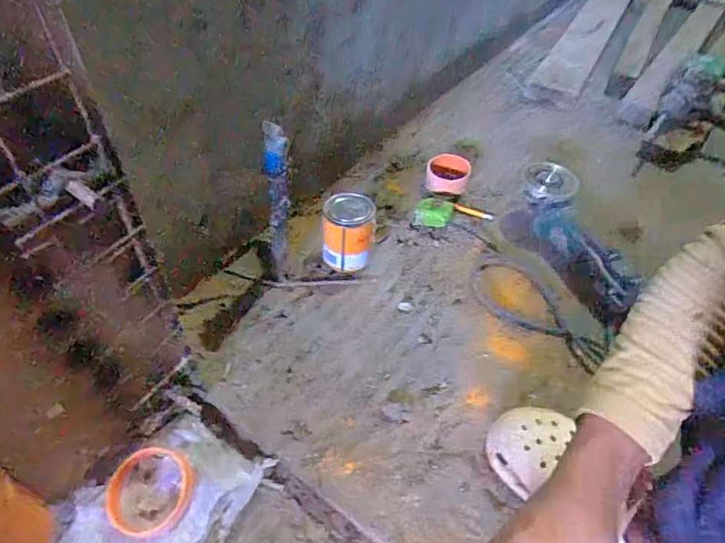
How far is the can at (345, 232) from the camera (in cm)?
74.5
